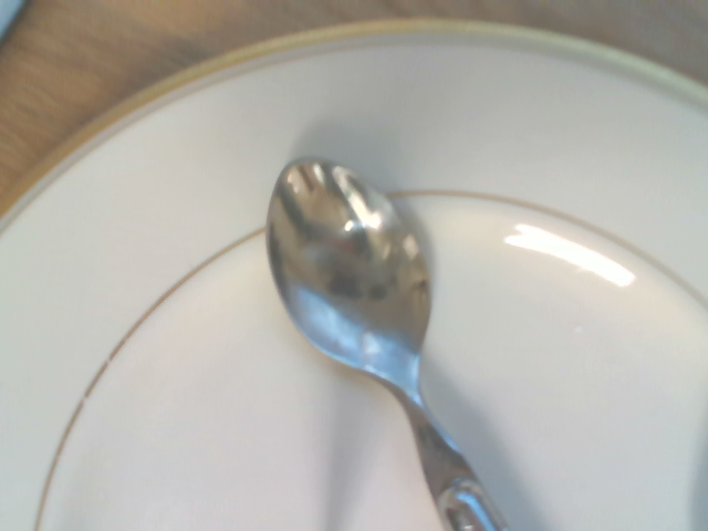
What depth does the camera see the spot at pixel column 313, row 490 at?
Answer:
6.9in
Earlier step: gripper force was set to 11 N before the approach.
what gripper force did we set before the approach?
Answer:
The gripper force was set to 11 N.
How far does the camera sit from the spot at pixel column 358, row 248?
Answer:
6.7in
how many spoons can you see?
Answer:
Just one spoon
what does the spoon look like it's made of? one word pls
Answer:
Metal
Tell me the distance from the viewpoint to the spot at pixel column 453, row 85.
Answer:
6.9in
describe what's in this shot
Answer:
A shiny silver spoon rests on a white plate with gold trim, on a wood-look surface.
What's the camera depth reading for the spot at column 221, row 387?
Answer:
7.2in
